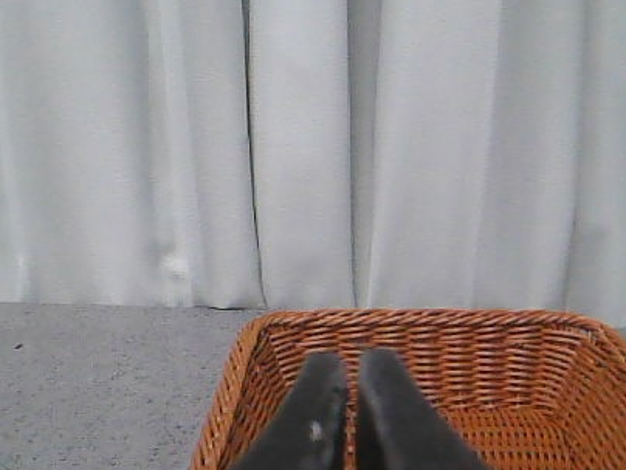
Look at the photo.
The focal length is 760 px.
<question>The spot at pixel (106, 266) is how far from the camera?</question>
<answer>70 centimeters.</answer>
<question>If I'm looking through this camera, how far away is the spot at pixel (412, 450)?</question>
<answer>8 centimeters.</answer>
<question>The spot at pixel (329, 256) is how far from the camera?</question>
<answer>Around 66 centimeters.</answer>
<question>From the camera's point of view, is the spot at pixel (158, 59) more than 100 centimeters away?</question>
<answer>no</answer>
